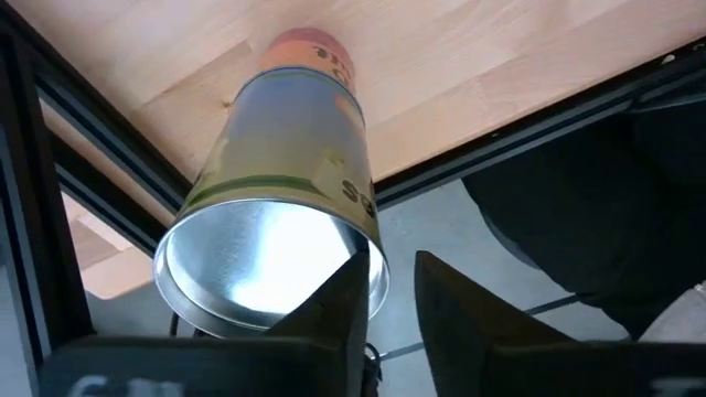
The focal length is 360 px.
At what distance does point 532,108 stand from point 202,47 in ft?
0.789

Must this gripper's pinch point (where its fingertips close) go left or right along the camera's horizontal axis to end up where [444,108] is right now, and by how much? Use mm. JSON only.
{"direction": "right", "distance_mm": 56}

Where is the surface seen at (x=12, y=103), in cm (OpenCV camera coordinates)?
(-18.7, -5.4, 19.3)

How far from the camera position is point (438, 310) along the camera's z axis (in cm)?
8.1

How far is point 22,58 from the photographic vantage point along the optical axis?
20.9 cm

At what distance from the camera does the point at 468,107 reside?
26.8 cm

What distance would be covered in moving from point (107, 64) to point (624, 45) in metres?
0.352

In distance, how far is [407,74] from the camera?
0.250 m

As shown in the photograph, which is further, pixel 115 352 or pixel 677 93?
pixel 677 93

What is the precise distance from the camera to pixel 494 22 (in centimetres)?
23.0

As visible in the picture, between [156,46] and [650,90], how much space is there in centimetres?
34.7

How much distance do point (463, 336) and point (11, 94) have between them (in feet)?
0.854

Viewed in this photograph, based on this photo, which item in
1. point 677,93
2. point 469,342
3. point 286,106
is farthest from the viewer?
point 677,93

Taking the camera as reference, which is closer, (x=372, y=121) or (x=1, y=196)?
(x=1, y=196)

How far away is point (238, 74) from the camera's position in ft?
0.805

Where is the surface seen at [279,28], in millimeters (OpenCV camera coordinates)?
(-49, -112, 227)

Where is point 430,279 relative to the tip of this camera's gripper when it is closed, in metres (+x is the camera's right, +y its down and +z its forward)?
(0.008, -0.001, -0.024)

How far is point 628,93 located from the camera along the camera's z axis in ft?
0.847

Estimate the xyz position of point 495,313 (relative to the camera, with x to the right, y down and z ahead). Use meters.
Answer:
(0.026, 0.021, 0.067)

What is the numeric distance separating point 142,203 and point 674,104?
1.376 ft

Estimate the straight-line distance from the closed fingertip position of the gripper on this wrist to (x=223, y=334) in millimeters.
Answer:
69

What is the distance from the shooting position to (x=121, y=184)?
0.957 ft

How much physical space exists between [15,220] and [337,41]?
0.654 ft

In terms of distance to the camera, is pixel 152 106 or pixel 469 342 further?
pixel 152 106

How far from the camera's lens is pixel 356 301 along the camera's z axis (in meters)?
0.073

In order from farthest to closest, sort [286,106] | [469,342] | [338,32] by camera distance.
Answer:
[338,32]
[286,106]
[469,342]

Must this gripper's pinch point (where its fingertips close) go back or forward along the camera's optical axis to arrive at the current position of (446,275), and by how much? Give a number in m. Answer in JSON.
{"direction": "back", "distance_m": 0.022}
